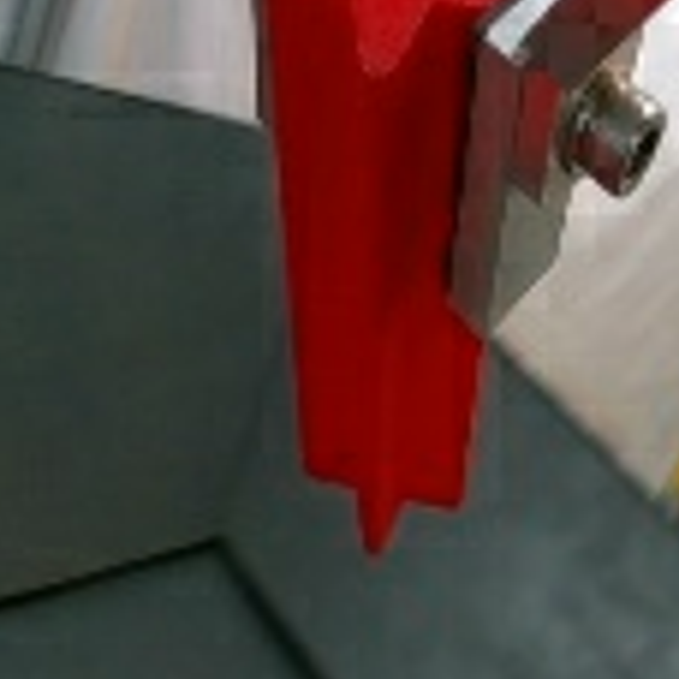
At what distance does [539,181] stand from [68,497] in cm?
42.8

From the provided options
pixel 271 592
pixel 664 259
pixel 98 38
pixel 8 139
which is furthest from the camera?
pixel 98 38

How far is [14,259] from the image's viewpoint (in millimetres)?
486

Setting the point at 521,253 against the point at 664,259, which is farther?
the point at 664,259

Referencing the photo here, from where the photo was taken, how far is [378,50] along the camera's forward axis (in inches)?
4.53

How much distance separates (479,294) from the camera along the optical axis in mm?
129

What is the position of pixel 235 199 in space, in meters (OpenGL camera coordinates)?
(-0.069, 0.069, -0.621)

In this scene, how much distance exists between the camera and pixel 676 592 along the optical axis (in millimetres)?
540

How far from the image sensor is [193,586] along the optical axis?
55.7 centimetres

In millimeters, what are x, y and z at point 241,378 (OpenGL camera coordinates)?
(-64, -19, -614)

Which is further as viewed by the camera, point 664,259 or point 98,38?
point 98,38

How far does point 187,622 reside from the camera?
531mm

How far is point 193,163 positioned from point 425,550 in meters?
0.233

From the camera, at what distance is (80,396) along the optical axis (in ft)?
1.673

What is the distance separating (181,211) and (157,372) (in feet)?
0.261

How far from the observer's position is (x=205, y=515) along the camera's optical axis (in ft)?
1.901

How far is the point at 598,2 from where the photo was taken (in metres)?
0.110

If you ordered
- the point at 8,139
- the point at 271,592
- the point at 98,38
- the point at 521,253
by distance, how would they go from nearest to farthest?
the point at 521,253 < the point at 8,139 < the point at 271,592 < the point at 98,38

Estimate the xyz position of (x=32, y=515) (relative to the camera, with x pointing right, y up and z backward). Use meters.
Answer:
(-0.159, -0.068, -0.481)

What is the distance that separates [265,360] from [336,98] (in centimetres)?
51.5

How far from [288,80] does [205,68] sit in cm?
81.6

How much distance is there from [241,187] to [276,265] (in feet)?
0.159
